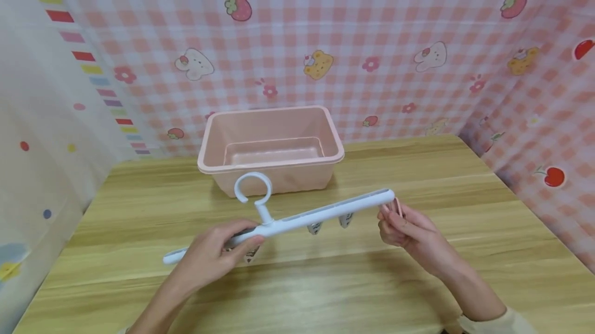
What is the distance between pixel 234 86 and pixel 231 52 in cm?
8.3

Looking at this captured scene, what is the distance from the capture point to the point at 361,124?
0.646m

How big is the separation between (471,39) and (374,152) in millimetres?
338

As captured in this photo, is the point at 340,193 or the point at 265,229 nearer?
the point at 265,229

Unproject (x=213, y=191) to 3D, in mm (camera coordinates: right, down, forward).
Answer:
(-210, 67, 566)

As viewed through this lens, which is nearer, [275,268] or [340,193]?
[275,268]

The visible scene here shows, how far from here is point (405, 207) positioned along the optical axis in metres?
0.346

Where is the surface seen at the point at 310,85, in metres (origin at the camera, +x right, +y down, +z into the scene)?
(0.026, -0.215, 0.551)

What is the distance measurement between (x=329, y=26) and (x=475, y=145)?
22.47 inches

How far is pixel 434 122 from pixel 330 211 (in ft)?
1.678

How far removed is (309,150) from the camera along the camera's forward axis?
675 mm

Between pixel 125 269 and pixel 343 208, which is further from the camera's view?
pixel 125 269

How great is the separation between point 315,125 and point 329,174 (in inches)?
6.76

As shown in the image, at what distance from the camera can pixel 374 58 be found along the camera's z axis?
0.508 metres

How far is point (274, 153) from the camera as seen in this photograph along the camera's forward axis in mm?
672

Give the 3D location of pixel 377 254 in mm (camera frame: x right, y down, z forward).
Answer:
(154, 192, 459)

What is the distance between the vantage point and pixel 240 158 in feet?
2.183

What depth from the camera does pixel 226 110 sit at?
57.8 centimetres

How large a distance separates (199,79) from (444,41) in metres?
0.527

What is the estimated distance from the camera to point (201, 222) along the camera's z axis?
0.513 metres

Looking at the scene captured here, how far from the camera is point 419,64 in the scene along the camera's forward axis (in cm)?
52.7

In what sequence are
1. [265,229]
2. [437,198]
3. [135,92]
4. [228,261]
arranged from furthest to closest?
[437,198] > [135,92] > [265,229] > [228,261]

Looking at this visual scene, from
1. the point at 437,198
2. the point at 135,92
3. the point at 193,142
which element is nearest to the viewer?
the point at 135,92
